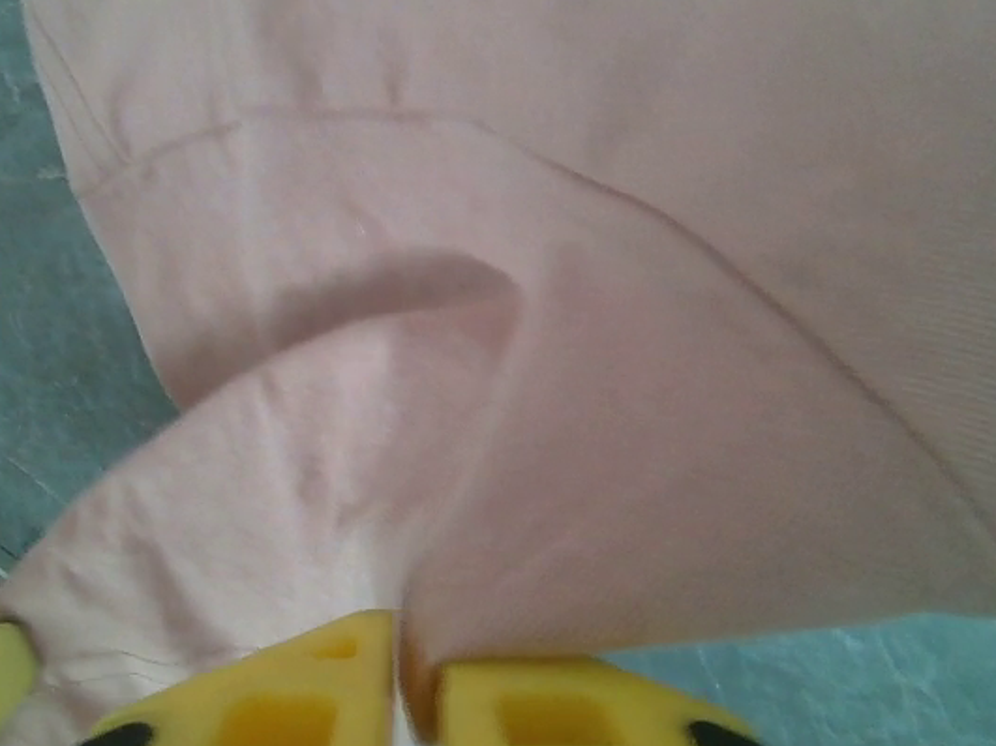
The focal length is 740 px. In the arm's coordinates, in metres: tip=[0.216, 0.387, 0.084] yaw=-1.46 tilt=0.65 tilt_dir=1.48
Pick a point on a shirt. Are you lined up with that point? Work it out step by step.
Shirt: pixel (651, 298)
Spot straight below the gripper: (613, 462)
Offset right in the image ~ 0.007 m
Offset up in the image ~ 0.034 m
Image right, in the arm's axes = (cos(yaw), sin(yaw)) = (cos(-1.46), sin(-1.46)) = (0.111, -0.994)
Image up, in the arm's axes = (-sin(yaw), cos(yaw)) = (0.994, 0.111)
Move = offset right * image right + offset up * image up = 0.007 * (0.111, -0.994) + 0.034 * (0.994, 0.111) = (0.035, -0.003) m
Goal = tip + move = (0.216, 0.387) + (0.035, -0.003) = (0.251, 0.384) m
Distance to move = sqrt(0.035**2 + (-0.003)**2) = 0.035 m
Lined up (within 0.02 m)? 0.035 >= 0.02, so no
